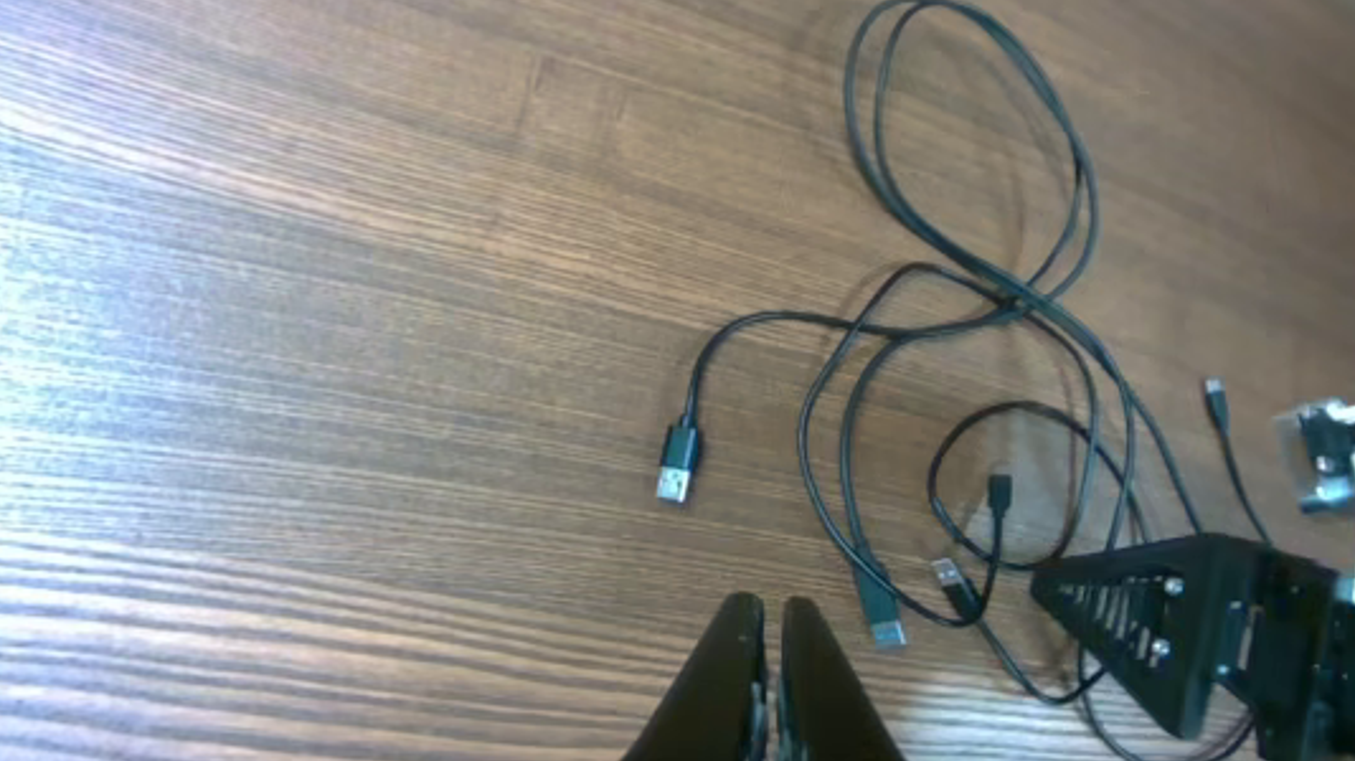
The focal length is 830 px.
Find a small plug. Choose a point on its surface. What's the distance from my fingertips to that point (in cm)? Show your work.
Where the fingertips would meet: pixel (773, 637), depth ≈ 9.5 cm
Small plug: pixel (681, 450), depth ≈ 32.7 cm
Ahead = object depth - fingertip depth = 32.7 - 9.5 = 23.2 cm
Right of the fingertips ≈ -3.9 cm
Down from the fingertips ≈ 0.7 cm
Distance = √(ahead² + right² + down²) = √(23.2² + (-3.9)² + 0.7²) = 23.5 cm
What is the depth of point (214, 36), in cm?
29.9
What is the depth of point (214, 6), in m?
0.30
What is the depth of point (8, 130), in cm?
26.7
